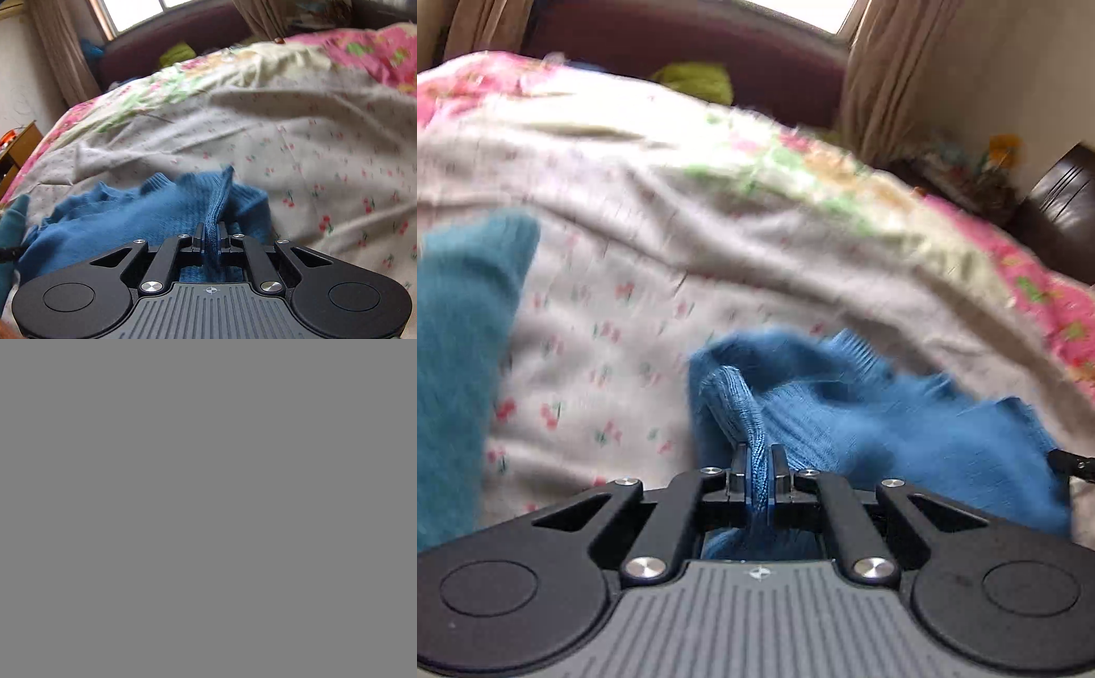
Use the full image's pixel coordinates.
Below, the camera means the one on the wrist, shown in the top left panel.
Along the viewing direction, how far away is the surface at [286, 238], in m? 0.154 m or so.
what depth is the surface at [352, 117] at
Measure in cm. Its depth is about 22.2 cm.
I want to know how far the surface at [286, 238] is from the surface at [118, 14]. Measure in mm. I get 2597 mm.
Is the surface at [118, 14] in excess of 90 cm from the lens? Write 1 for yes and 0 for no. 1
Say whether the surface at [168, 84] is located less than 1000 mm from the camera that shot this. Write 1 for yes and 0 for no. 1
